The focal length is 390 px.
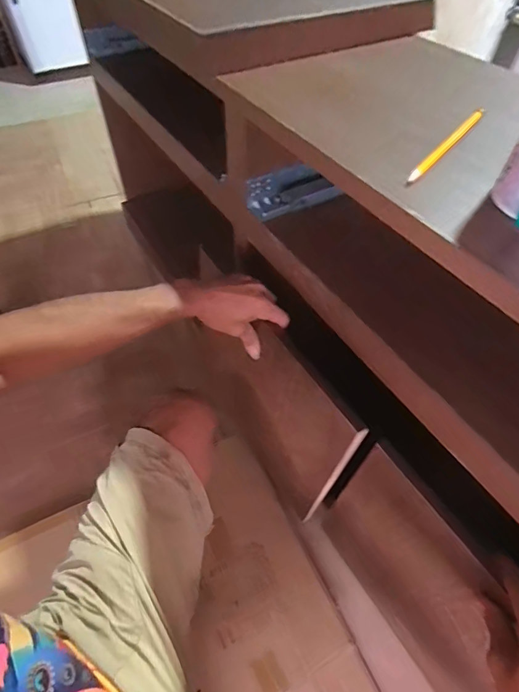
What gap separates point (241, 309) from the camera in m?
0.512

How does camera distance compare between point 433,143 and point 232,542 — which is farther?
point 232,542

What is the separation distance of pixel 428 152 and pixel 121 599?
793mm

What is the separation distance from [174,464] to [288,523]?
12.49 inches

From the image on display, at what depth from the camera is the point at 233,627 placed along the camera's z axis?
2.264ft

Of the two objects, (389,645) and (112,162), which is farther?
(112,162)

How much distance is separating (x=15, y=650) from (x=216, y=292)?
15.23 inches

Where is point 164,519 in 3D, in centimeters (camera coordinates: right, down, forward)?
(-12.9, 23.6, 53.5)

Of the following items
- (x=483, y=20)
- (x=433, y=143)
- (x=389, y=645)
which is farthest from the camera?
(x=483, y=20)

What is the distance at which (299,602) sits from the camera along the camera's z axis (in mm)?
701

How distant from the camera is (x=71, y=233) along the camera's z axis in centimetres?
130.1

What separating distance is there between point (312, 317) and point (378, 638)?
0.604 meters

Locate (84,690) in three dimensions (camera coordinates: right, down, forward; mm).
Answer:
(-153, 300, 341)

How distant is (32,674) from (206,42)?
22.79 inches

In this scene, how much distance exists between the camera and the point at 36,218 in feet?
4.528

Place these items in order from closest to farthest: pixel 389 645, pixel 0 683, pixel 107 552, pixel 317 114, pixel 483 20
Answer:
pixel 0 683 → pixel 107 552 → pixel 317 114 → pixel 389 645 → pixel 483 20

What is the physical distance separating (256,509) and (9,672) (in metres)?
0.524

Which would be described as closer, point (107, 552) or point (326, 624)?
point (107, 552)

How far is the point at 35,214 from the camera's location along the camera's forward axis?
1370mm

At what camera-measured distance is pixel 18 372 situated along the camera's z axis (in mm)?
397

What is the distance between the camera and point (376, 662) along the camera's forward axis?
0.706 metres

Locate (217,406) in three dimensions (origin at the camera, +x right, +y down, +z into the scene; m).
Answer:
(-0.082, 0.119, 0.773)

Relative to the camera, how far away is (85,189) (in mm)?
1383
